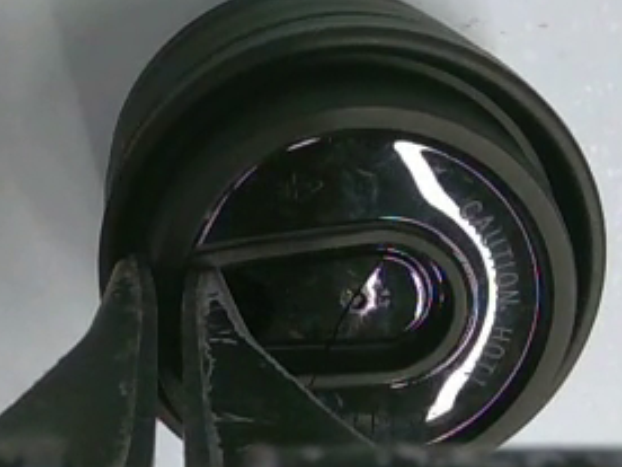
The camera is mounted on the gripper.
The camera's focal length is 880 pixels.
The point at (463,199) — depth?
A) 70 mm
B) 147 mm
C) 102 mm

B)

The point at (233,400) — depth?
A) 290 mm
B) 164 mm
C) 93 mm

C)

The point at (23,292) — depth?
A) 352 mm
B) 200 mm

B)

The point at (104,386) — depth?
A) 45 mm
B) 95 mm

B)

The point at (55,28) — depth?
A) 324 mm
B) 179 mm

B)

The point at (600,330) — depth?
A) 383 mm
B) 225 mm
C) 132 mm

B)

